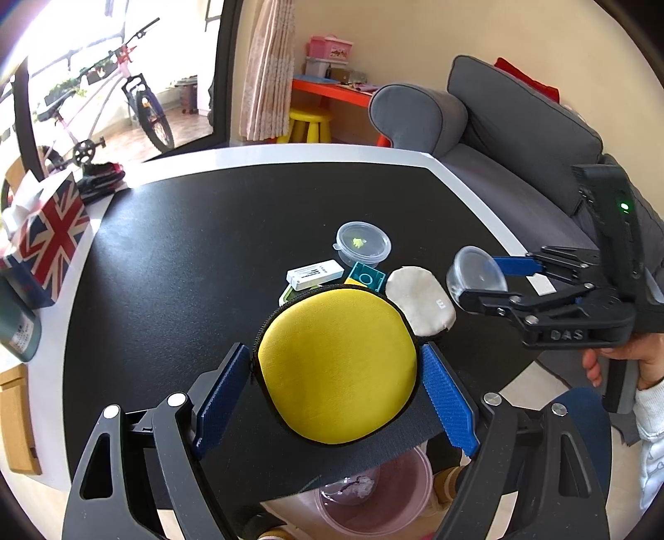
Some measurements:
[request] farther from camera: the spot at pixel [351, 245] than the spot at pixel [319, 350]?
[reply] yep
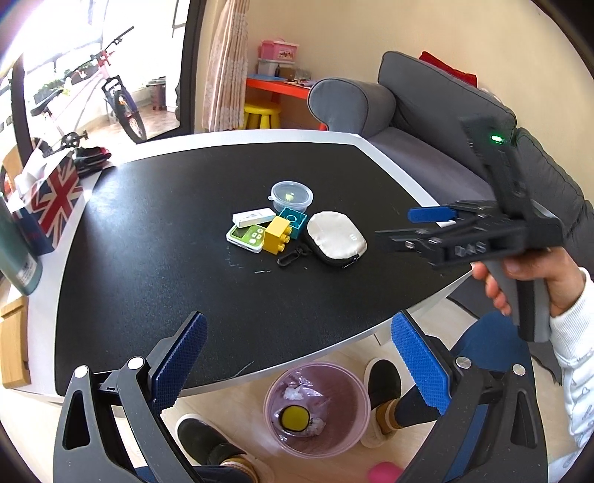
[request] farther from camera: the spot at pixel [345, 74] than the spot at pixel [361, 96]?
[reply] yep
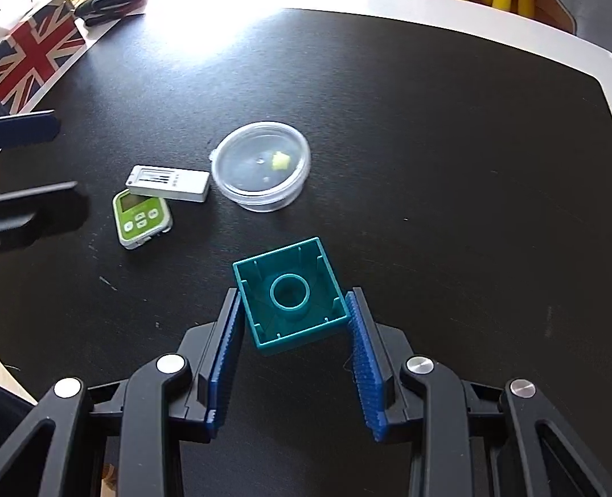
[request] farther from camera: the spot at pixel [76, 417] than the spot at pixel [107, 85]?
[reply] nope
